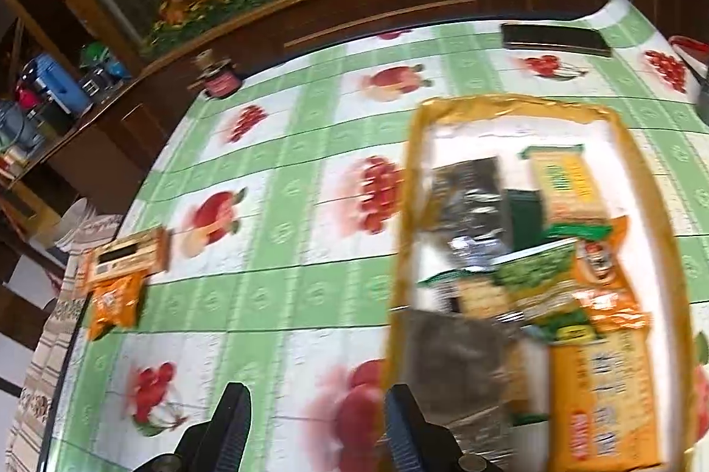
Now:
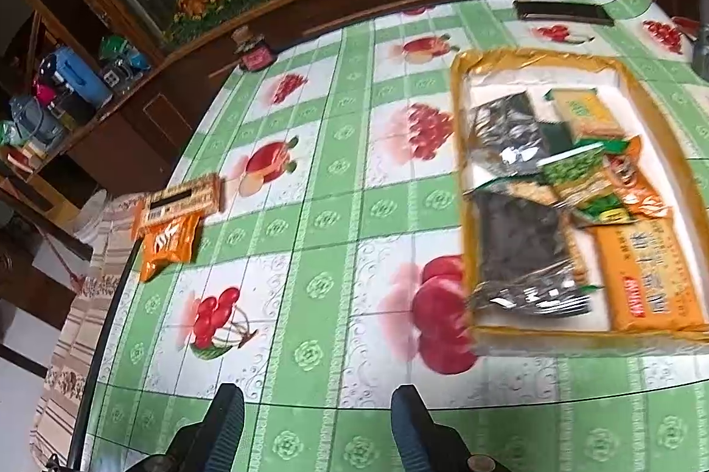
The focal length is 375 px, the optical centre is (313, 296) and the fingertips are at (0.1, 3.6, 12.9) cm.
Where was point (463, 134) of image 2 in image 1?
[414, 207]
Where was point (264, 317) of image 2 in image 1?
[195, 403]
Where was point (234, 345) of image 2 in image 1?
[168, 427]
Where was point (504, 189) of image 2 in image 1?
[451, 288]
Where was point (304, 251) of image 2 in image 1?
[237, 334]
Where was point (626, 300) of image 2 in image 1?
[569, 439]
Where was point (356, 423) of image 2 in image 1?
out of view
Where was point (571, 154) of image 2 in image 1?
[536, 252]
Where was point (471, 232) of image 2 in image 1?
[398, 348]
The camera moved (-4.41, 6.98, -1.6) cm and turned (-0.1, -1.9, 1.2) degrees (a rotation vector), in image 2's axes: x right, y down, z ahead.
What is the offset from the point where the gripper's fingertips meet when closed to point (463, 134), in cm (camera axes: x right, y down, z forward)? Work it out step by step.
Match in image 1: (414, 207)
Lens distortion: too large to triangulate
Depth by eye ≈ 25.3 cm
Right of the camera ≈ 11.5 cm
Down from the camera ≈ -12.5 cm
Offset = (right, down, depth) − fingertips = (11.5, -12.5, 25.3) − (0.1, 3.6, 12.9) = (11.4, -16.1, 12.4) cm
Between the fingers? no
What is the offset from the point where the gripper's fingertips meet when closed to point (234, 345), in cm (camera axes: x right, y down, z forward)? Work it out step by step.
Match in image 1: (168, 427)
Lens distortion: too large to triangulate
Depth by eye ≈ 30.0 cm
Right of the camera = (x − centre x) × depth / focal length = (234 − 313) × 30.0 / 375 = -6.3 cm
Down from the camera = (y − centre y) × depth / focal length = (345 − 296) × 30.0 / 375 = 3.9 cm
Offset = (right, down, depth) − fingertips = (-6.3, 3.9, 30.0) − (0.1, 3.6, 12.9) = (-6.4, 0.3, 17.1) cm
Between the fingers? no
